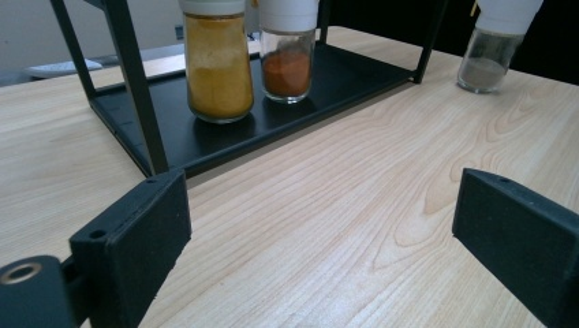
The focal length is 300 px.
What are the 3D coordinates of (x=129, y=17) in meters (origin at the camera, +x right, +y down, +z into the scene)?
(-0.083, -0.076, 0.152)

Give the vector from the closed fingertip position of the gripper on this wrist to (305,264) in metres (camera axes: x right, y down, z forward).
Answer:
(0.001, 0.058, 0.080)

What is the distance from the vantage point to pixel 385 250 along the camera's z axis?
204mm

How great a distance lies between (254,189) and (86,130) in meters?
0.22

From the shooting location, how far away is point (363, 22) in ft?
3.27

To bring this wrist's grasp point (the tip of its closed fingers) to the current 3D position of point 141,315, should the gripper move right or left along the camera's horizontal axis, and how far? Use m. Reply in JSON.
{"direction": "left", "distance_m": 0.043}

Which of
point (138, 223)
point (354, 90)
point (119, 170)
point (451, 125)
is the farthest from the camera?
point (354, 90)

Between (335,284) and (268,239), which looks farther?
(268,239)

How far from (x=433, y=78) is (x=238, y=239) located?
44.6 centimetres

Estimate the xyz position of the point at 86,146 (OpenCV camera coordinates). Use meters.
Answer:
(-0.207, -0.018, 0.300)

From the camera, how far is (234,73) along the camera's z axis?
0.920 feet

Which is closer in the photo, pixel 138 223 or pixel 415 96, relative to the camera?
pixel 138 223

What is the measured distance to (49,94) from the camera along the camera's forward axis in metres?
0.40

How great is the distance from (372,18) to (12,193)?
1013 mm

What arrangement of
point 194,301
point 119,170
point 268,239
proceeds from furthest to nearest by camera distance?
point 119,170
point 268,239
point 194,301

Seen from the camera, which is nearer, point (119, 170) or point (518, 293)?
point (518, 293)

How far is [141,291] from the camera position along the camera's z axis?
0.216ft

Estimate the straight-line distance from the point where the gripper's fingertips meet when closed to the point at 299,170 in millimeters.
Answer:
163

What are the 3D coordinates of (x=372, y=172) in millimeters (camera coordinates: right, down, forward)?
(77, 8, 277)

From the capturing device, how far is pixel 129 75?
167 millimetres

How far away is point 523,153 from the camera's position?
311 millimetres

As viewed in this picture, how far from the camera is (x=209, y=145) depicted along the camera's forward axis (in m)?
0.28

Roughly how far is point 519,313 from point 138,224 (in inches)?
8.24

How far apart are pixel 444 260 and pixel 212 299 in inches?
6.00

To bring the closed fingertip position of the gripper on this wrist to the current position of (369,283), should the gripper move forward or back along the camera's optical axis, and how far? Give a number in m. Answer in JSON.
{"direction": "forward", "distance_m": 0.070}

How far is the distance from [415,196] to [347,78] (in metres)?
0.24

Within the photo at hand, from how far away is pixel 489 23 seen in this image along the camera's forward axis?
0.39m
